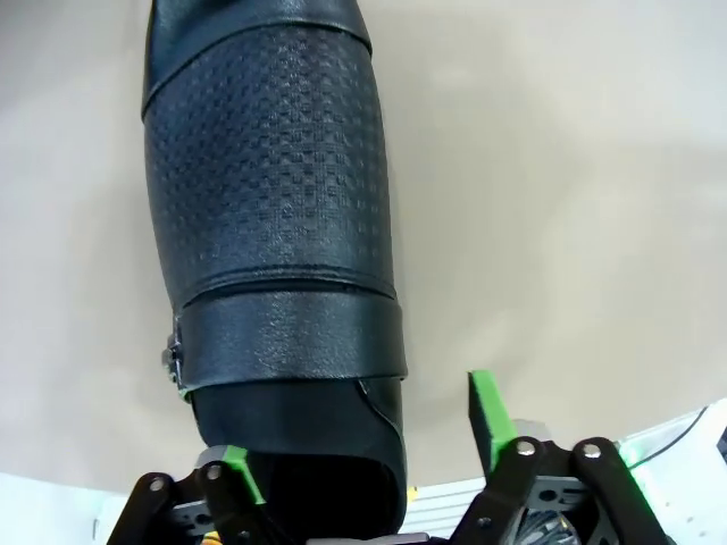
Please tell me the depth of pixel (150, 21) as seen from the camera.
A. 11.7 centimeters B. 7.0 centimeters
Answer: A
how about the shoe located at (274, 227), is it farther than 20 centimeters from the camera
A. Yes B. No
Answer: B
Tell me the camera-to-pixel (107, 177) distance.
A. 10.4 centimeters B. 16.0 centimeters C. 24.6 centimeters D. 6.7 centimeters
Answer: B
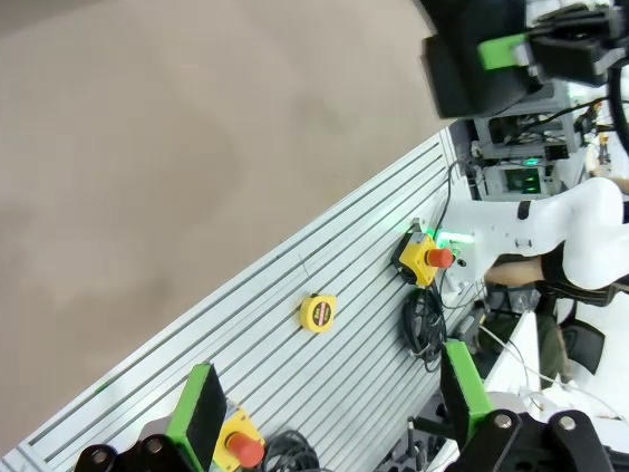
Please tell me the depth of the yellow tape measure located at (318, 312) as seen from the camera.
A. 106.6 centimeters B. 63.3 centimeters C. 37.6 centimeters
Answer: B
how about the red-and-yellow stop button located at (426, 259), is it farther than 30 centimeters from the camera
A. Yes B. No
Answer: A
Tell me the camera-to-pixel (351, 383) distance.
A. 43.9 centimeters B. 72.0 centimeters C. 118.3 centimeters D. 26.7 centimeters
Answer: B
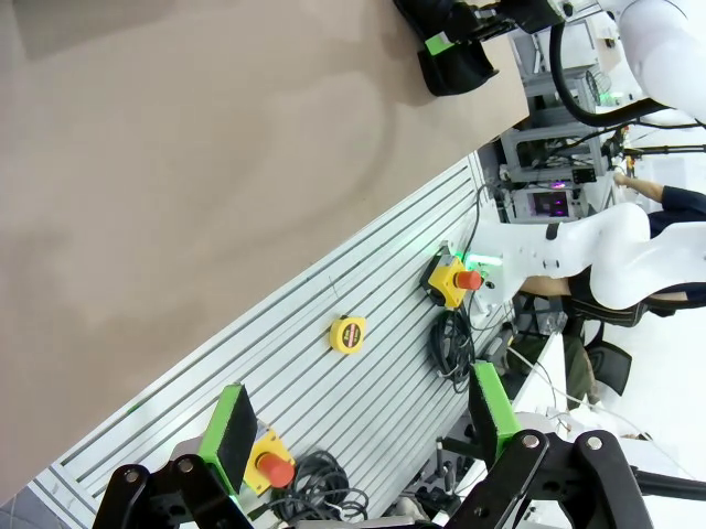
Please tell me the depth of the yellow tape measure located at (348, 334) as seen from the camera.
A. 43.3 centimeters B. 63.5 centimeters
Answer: B
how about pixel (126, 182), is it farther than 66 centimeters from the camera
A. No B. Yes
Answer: A
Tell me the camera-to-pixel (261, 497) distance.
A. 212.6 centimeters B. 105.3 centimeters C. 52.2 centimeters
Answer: C
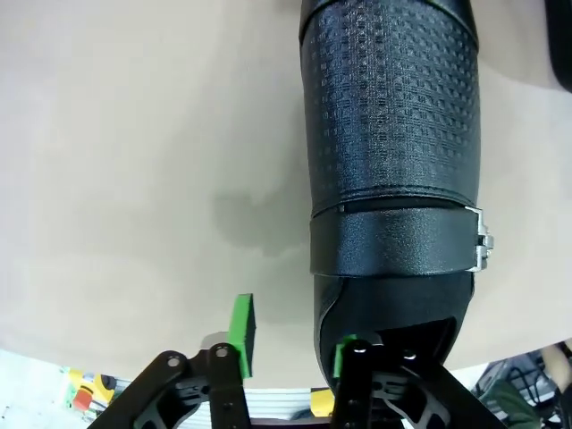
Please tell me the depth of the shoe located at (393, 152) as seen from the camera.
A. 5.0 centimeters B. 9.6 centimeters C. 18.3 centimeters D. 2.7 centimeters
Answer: B
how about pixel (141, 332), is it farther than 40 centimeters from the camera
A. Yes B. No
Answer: B
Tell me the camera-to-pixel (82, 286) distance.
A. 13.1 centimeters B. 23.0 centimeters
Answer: B
